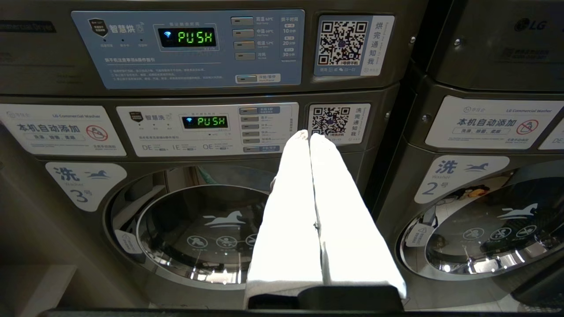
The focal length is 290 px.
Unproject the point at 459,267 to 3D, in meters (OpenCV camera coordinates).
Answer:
(0.552, 0.331, 0.905)

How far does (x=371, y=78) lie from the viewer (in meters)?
0.44

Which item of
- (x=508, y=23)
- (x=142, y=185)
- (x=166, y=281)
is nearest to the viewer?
(x=508, y=23)

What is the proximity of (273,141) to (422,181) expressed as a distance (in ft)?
1.12

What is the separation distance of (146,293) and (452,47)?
1126 mm

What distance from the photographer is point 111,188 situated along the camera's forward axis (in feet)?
1.91

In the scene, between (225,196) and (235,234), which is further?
(235,234)

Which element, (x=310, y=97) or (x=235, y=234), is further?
(x=235, y=234)

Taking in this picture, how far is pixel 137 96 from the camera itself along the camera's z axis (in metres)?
0.43

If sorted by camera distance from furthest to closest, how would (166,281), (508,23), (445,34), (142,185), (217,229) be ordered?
(166,281), (217,229), (142,185), (445,34), (508,23)

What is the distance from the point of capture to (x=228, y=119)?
0.47 m

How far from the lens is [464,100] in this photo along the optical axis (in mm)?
477

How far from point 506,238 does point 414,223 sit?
314mm

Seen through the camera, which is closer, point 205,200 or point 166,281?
point 205,200

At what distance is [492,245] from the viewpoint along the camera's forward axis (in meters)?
0.83

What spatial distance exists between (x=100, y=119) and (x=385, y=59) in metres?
0.45

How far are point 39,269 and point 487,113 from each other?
1.15 meters

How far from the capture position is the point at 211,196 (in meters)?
0.64

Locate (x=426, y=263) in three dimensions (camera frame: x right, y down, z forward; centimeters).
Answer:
(42.2, 30.0, 85.3)

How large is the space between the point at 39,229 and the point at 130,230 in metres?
0.23

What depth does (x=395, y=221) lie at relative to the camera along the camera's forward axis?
737 millimetres

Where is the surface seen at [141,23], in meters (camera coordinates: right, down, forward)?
(-0.177, -0.173, 0.359)

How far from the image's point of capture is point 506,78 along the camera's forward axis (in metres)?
0.45
